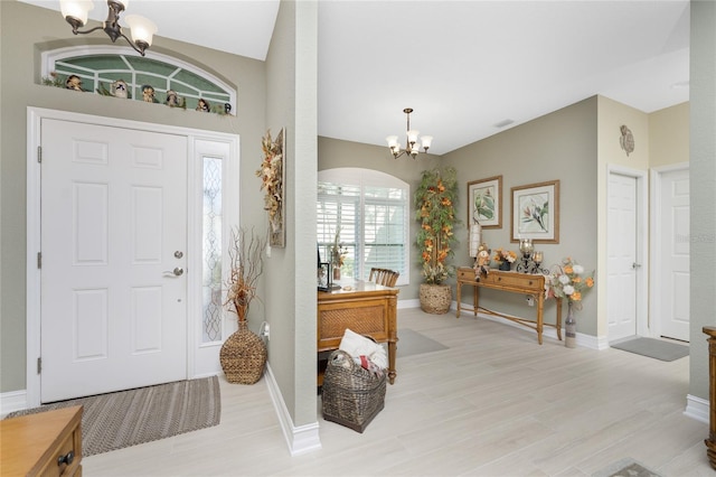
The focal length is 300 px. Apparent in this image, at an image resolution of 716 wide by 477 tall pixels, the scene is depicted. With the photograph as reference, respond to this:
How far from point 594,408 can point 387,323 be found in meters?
1.71

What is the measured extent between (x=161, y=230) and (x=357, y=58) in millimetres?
2429

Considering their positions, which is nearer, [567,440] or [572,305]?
[567,440]

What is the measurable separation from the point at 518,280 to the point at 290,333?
342cm

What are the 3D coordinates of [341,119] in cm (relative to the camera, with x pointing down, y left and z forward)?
(-174, 24, 441)

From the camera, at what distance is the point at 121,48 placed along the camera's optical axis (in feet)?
8.81

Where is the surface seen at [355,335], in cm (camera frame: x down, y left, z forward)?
(75, 2, 235)

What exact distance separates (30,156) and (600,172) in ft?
18.3

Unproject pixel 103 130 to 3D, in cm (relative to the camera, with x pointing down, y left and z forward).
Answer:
(-90, 212, 252)

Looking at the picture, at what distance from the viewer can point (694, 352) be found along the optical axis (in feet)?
7.64

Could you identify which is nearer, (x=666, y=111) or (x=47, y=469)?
(x=47, y=469)

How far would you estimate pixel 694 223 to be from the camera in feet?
7.45

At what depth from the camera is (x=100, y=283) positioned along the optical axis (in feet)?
8.23

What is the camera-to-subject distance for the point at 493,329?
14.5 feet

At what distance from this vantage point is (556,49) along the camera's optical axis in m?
2.80

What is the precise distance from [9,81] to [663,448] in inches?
205

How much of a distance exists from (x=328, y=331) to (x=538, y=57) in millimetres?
3212

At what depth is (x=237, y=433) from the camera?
2016 millimetres

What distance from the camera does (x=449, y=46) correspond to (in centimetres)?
275

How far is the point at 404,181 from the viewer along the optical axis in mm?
5840

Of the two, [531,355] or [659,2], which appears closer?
[659,2]

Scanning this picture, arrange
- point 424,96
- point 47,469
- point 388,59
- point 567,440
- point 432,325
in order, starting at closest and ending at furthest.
1. point 47,469
2. point 567,440
3. point 388,59
4. point 424,96
5. point 432,325

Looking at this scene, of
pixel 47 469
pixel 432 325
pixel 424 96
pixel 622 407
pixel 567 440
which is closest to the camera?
pixel 47 469
